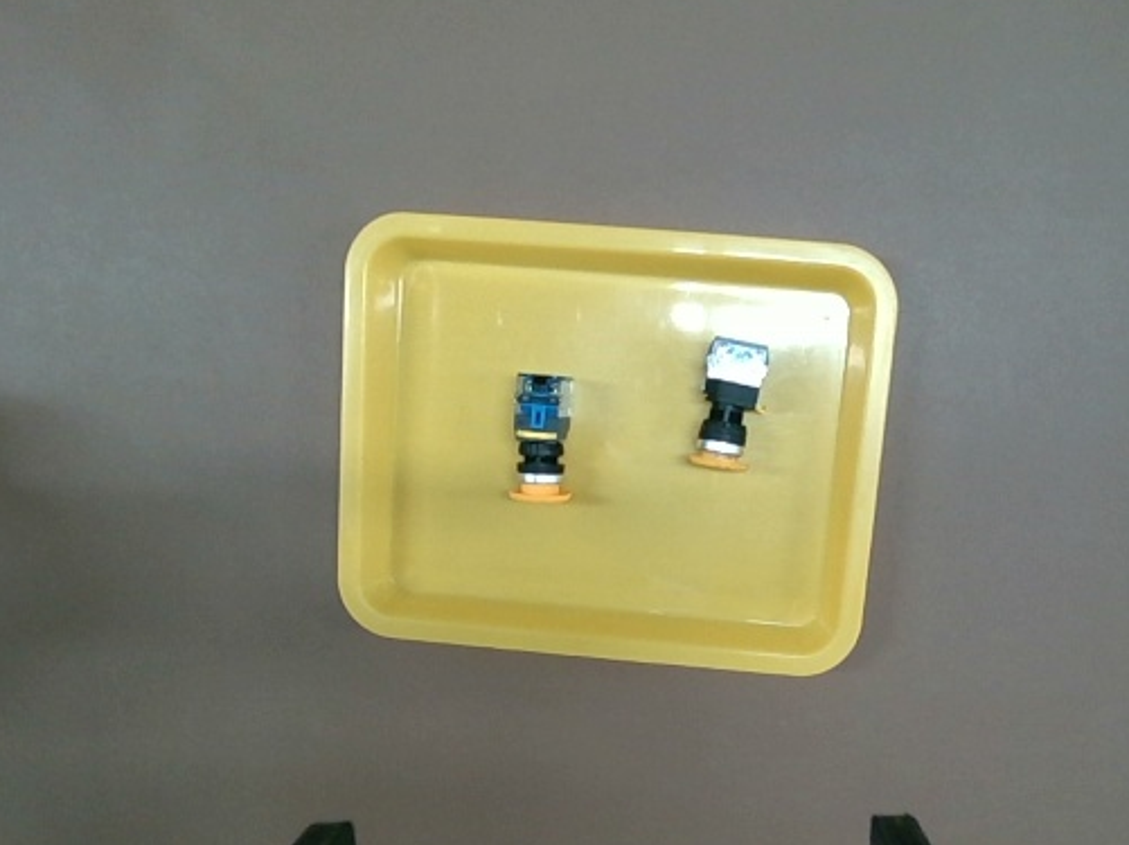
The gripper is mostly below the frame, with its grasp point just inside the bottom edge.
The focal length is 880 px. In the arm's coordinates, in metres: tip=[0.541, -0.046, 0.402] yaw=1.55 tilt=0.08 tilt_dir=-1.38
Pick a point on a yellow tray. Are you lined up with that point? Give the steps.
Yellow tray: at (679, 562)
Going straight down, the gripper lands at: (699, 524)
Gap right in the image ≈ -0.012 m
Gap up in the image ≈ -0.024 m
Image right, in the arm's axes = (cos(yaw), sin(yaw)) = (cos(1.55), sin(1.55)) = (0.021, 1.000)
Image up, in the arm's axes = (-sin(yaw), cos(yaw)) = (-1.000, 0.021)
Move = gap right · image right + gap up · image up = -0.012 · (0.021, 1.000) + (-0.024) · (-1.000, 0.021) = (0.024, -0.013) m
Target = tip + move = (0.541, -0.046) + (0.024, -0.013) = (0.565, -0.059) m
Length of the move = √(0.024² + (-0.013)²) = 0.027 m
Lined up (within 0.02 m)? 0.027 ≥ 0.02, so no
